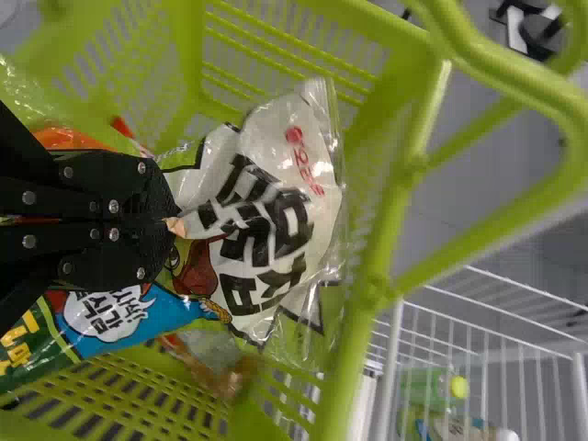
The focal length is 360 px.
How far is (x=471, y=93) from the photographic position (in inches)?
65.92

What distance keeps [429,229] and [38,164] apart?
136.1 cm

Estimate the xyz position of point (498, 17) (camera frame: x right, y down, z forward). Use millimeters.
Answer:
(1115, -1119, 1995)

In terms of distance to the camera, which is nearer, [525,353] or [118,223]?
[118,223]

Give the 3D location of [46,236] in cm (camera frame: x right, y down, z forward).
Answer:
(-7.3, 0.5, 10.4)

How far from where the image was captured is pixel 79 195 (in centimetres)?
11.5

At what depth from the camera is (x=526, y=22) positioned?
199.6cm

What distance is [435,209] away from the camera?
138.1 cm

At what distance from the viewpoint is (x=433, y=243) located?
1.32 m

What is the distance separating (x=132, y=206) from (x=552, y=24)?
253.6 cm

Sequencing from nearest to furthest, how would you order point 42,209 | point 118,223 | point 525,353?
1. point 42,209
2. point 118,223
3. point 525,353

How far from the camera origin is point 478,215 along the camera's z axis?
4.620 ft

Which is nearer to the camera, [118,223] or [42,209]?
[42,209]

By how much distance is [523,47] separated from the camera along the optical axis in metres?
1.92

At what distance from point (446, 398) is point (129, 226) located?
1.813ft

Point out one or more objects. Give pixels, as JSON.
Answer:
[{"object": "blue-and-green bag", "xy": [110, 322]}, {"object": "basket", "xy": [404, 193]}, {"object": "white-and-green snack bag", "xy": [261, 201]}]

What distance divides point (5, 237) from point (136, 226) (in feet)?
0.17

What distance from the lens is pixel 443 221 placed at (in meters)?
1.36
